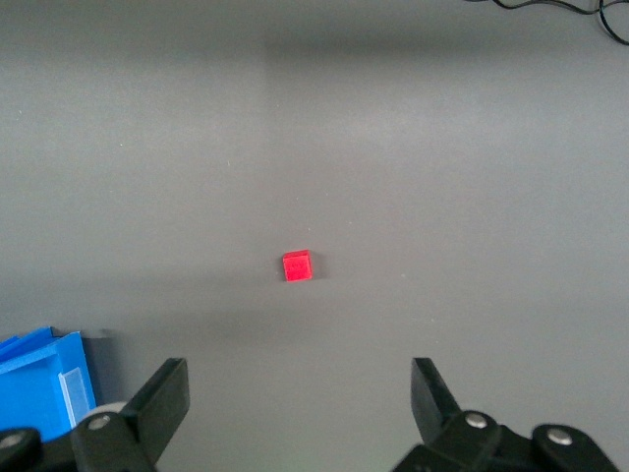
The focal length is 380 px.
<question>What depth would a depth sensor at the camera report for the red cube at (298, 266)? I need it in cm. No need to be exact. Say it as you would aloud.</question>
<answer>fifty-four centimetres</answer>
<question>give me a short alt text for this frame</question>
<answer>Wrist-cam view of a tabletop workspace</answer>
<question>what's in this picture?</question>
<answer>A small red cube sits on a plain grey surface, with black gripper fingers at the bottom edge, a blue object at the lower left and a black cable at the top right.</answer>
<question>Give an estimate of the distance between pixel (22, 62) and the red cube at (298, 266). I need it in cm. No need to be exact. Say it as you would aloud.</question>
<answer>forty-eight centimetres</answer>
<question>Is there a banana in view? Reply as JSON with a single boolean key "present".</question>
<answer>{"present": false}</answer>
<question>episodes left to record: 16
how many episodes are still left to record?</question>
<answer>There are 16 episodes left to record.</answer>
